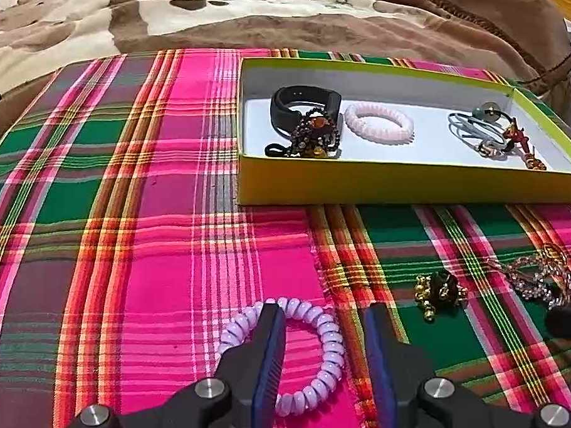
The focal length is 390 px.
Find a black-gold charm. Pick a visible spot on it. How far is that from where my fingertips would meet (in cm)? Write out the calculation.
Where the fingertips would meet: at (327, 314), depth ~ 13.1 cm
Black-gold charm: at (438, 292), depth ~ 18.2 cm
Forward = object depth - fingertip depth = 18.2 - 13.1 = 5.1 cm
Right of the fingertips ~ 5.5 cm
Down from the fingertips ~ 0.4 cm
Total distance = sqrt(forward**2 + right**2 + down**2) = sqrt(5.1**2 + 5.5**2 + 0.4**2) = 7.5 cm
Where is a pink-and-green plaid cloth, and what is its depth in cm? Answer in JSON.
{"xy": [93, 264], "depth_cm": 16.9}
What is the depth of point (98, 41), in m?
0.52
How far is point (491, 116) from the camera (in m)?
0.35
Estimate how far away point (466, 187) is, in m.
0.24
